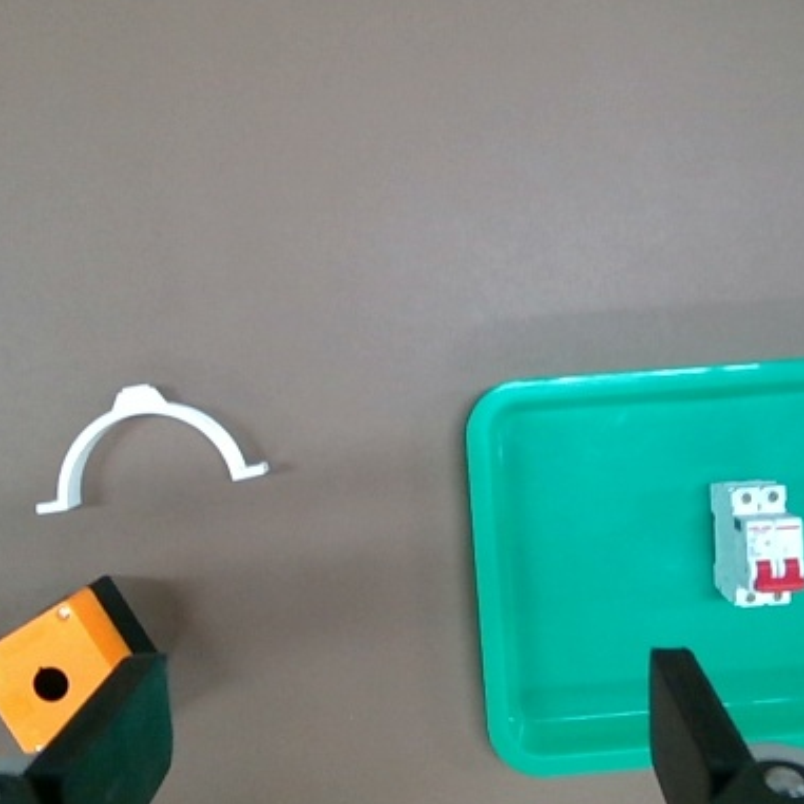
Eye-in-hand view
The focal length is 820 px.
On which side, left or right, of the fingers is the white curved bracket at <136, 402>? Left.
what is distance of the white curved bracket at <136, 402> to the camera 53.4 cm.
